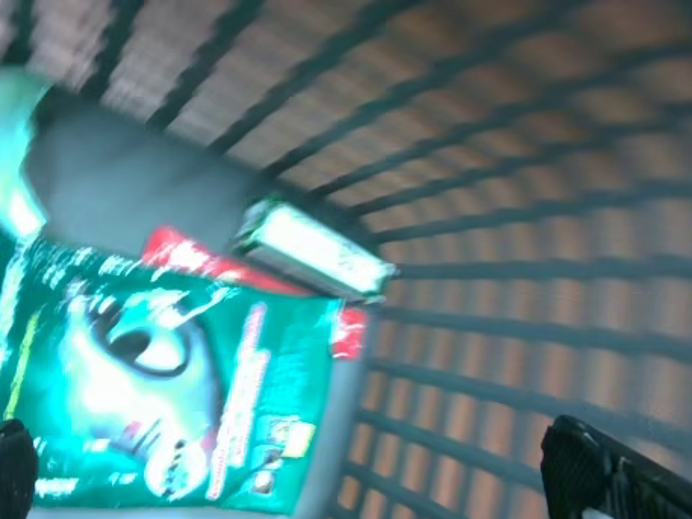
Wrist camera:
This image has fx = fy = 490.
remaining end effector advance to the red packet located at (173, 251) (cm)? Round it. The remaining forward travel before the fingers are even with the red packet located at (173, 251) is 19 centimeters.
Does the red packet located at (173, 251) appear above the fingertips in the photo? Yes.
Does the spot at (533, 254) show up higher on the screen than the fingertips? Yes.
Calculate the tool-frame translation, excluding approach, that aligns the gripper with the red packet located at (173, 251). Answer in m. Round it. Aligning the claw with the red packet located at (173, 251) in the end effector's frame takes 0.07 meters to the left and 0.04 meters down.
